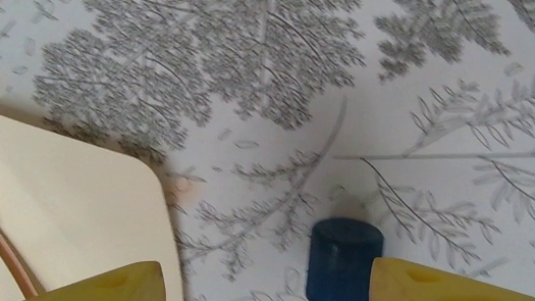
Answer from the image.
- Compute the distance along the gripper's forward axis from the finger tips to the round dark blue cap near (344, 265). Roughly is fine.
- Approximately 1 inch.
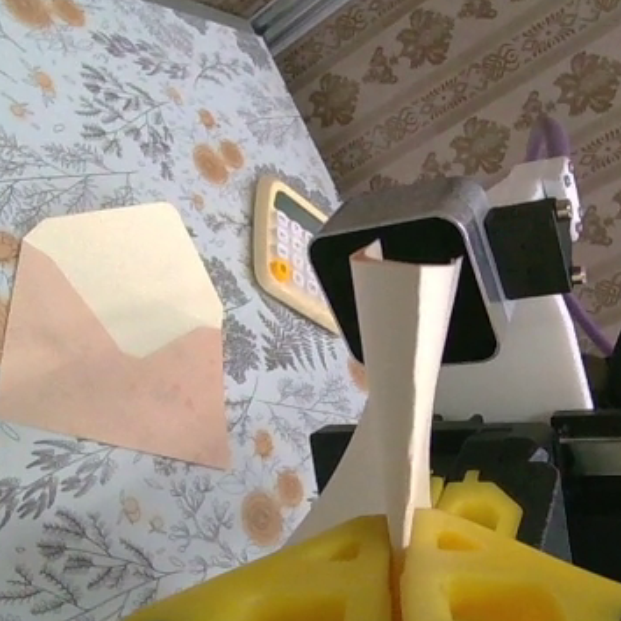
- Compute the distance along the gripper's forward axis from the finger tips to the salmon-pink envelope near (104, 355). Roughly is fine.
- Approximately 11 inches.
